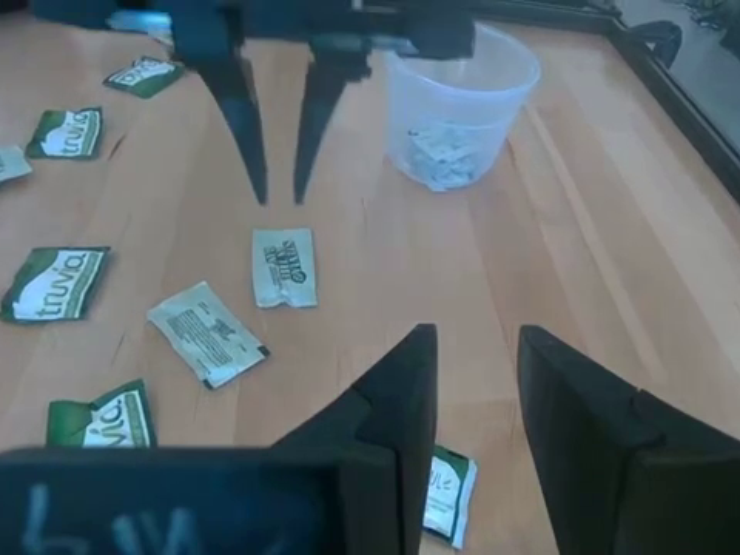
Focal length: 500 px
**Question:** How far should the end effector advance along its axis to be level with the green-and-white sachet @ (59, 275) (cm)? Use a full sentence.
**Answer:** The forward offset of the green-and-white sachet @ (59, 275) from the gripper's fingertips along the gripper's axis is 14.7 centimetres.

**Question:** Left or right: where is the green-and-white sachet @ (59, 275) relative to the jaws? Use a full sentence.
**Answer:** Compared with the jaws, the green-and-white sachet @ (59, 275) is off to the left.

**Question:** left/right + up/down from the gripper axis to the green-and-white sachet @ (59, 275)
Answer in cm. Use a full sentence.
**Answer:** To center the green-and-white sachet @ (59, 275) on the tool axis, the gripper moves 20.4 centimetres to the left and 3.5 centimetres down.

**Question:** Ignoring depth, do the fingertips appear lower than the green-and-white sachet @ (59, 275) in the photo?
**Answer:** Yes.

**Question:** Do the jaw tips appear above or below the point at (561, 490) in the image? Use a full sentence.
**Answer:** The jaw tips appear above the point at (561, 490) in the image.

